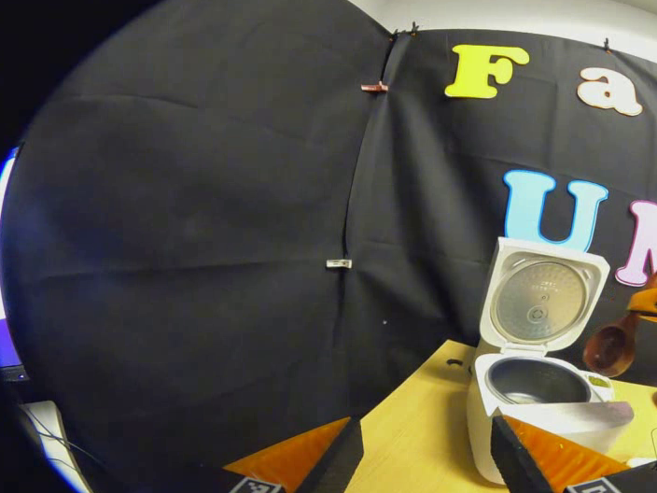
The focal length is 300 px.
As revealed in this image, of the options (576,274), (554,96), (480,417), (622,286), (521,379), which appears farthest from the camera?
(554,96)

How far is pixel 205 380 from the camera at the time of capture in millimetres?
677

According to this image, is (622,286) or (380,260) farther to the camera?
(380,260)

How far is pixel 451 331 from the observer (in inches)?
36.70

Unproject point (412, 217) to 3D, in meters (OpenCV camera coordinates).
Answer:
(0.278, -0.117, 0.983)

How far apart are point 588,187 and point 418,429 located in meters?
0.889

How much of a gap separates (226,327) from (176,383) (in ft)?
0.723

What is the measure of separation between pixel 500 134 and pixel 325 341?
1.001m

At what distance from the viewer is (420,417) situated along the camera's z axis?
49.2cm

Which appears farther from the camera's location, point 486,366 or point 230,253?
point 230,253

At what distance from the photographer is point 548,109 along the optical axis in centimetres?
68.9

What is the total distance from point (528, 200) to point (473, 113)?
1.286 ft

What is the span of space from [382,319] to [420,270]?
26.0cm

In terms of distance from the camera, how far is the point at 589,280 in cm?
39.3

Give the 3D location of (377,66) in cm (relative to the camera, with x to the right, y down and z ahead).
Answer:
(11.7, -82.0, 98.9)

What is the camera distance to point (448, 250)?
905 millimetres

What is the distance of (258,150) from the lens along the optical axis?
29.23 inches

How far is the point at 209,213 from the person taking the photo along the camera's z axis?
0.676 m

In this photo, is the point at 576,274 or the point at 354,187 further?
the point at 354,187

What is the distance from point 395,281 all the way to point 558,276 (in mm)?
627

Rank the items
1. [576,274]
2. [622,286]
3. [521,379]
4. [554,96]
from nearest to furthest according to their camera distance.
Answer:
[576,274] → [521,379] → [622,286] → [554,96]

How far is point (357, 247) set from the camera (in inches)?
41.41

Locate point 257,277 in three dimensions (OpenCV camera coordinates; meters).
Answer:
(-0.198, 0.089, 0.800)
